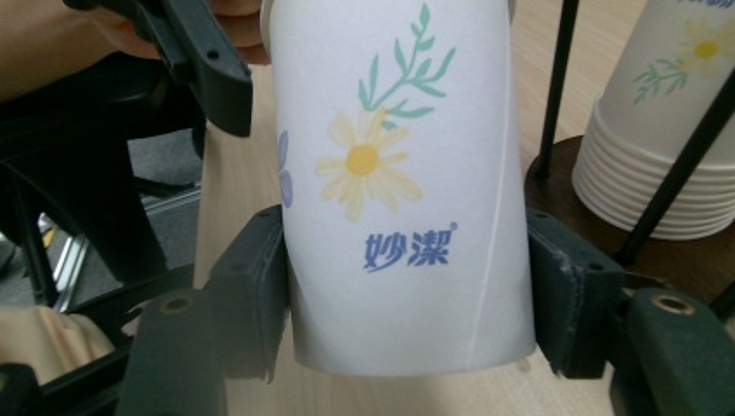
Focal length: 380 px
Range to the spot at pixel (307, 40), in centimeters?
6.4 cm or so.

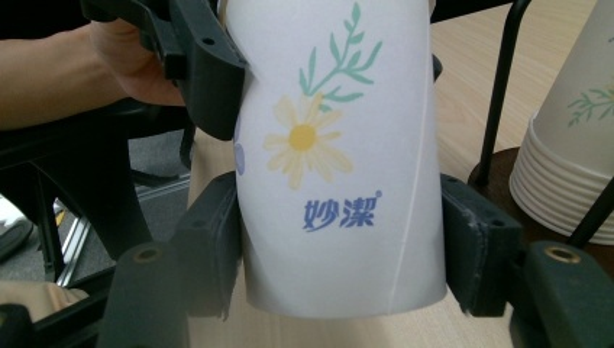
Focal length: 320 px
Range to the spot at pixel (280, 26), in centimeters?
6.1 cm or so.

